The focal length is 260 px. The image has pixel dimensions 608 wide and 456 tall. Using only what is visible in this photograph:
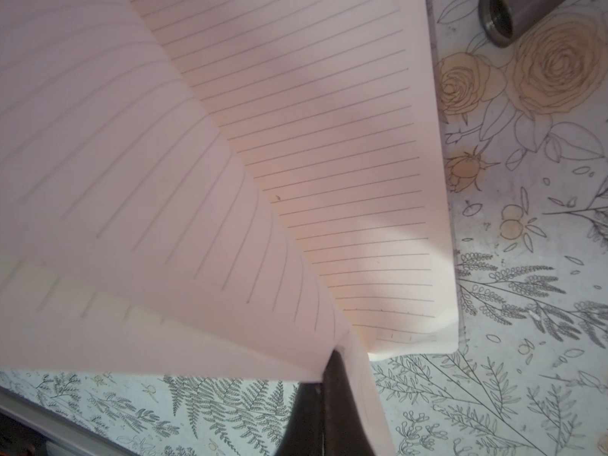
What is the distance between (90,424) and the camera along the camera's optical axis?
0.951ft

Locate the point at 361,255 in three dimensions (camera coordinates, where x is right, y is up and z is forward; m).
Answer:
(0.036, -0.016, 0.153)

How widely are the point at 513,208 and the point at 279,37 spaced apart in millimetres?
146

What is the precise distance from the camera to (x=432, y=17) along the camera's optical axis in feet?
0.378

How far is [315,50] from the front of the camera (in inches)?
5.14

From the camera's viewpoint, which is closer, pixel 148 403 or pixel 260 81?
pixel 260 81

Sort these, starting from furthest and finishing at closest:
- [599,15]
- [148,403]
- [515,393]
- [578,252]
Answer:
[148,403] → [515,393] → [578,252] → [599,15]

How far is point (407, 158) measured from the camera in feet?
0.436

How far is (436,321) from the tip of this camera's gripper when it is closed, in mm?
91

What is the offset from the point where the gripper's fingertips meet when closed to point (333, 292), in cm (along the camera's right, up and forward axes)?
(1.2, 1.1, 7.1)

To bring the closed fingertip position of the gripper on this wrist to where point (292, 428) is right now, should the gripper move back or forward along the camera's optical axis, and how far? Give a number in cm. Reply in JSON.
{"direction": "back", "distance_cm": 3.2}

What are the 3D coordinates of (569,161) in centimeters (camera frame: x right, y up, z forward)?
(12.5, 2.9, 11.1)

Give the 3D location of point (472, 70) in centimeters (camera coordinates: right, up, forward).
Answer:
(8.1, 7.0, 11.6)

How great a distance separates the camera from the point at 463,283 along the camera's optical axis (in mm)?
140

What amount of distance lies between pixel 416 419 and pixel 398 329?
0.067m

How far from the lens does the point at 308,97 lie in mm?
138

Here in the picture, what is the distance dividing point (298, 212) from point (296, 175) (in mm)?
20

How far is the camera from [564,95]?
0.349 ft

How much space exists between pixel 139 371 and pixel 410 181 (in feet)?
0.685

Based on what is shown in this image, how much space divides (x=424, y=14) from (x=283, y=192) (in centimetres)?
10.9

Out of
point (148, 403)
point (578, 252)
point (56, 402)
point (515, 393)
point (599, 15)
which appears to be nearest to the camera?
point (599, 15)

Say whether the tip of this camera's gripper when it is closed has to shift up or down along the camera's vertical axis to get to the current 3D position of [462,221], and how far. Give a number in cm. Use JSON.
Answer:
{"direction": "up", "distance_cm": 5.3}

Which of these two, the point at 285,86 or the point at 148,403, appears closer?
the point at 285,86

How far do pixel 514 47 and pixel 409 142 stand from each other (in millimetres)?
58

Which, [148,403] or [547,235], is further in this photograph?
[148,403]

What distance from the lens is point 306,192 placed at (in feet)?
0.498

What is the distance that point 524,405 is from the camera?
143mm
